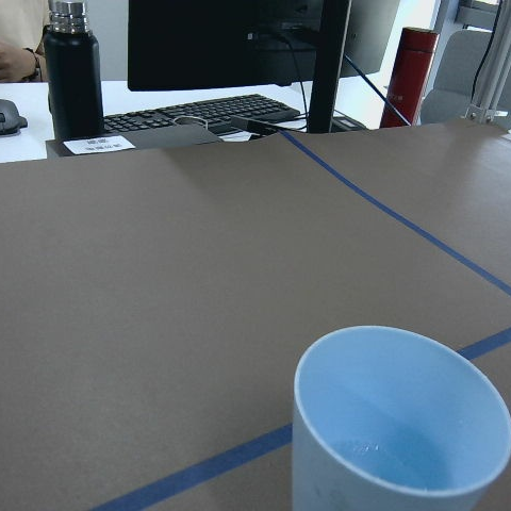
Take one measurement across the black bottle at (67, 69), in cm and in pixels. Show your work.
Actual size ≈ 6.5 cm
Endpoints: (47, 71), (98, 66)
Size in pixels = √((98 − 47)² + (71 − 66)²) = 51 px
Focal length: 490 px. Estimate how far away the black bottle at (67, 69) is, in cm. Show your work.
Distance = focal length × actual size / size in pixels = 490 × 6.5 / 51 = 62.5 cm
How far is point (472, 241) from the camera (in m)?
0.467
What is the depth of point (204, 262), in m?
0.384
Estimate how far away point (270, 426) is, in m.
0.260
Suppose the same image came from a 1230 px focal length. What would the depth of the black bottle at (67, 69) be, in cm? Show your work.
Distance = focal length × actual size / size in pixels = 1230 × 6.5 / 51 = 156.8 cm
